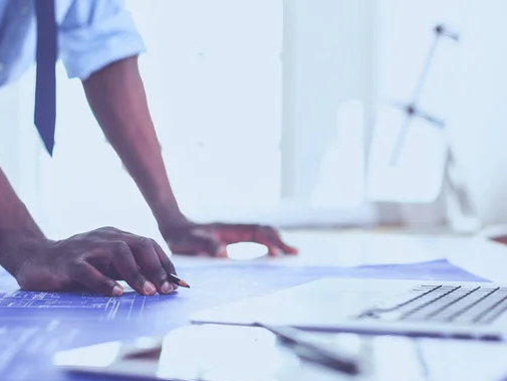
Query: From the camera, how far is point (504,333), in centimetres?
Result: 112.9 centimetres
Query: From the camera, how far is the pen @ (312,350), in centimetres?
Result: 106.1 centimetres
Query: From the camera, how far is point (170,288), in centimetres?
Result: 137.4 centimetres
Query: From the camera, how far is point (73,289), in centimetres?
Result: 138.0 centimetres
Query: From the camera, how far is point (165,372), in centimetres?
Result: 104.7 centimetres
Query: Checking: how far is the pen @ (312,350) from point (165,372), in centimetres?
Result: 13.6 centimetres
